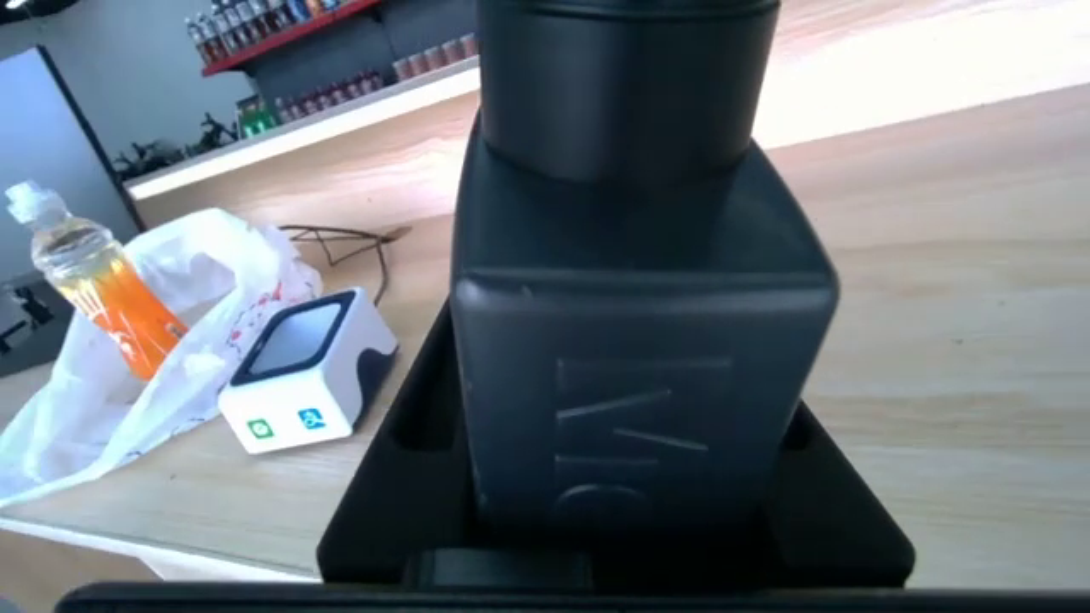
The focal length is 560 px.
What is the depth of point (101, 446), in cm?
52.9
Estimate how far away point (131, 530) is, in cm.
42.5
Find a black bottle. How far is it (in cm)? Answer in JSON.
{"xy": [644, 274], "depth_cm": 5.2}
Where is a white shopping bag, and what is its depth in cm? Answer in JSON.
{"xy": [222, 266], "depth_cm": 68.8}
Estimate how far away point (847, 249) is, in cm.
38.2
